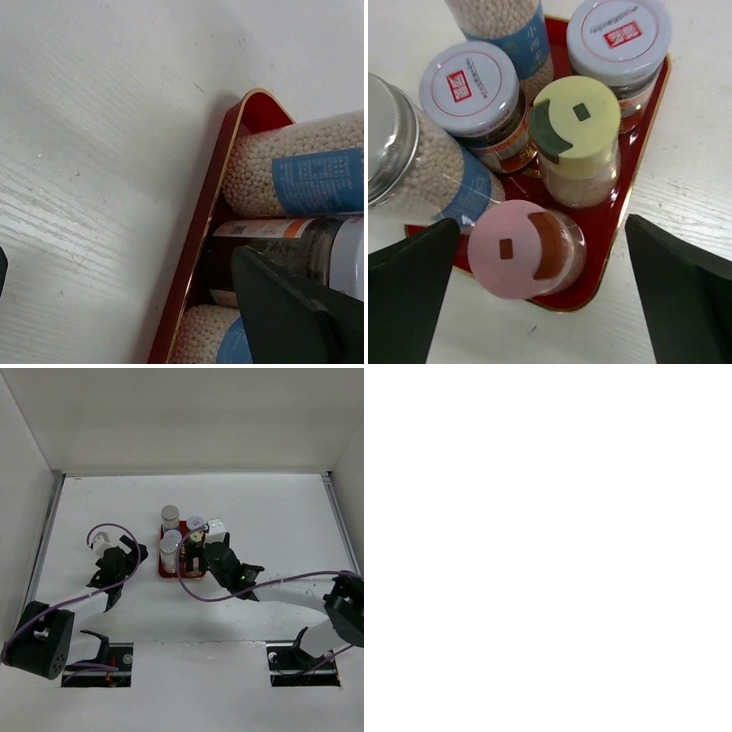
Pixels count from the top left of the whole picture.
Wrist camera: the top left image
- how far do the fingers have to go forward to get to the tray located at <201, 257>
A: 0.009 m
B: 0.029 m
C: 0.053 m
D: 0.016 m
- C
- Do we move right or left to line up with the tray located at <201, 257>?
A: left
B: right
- B
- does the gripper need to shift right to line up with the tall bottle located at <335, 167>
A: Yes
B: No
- A
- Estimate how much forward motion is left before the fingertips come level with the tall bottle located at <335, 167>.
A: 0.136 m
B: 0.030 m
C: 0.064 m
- C
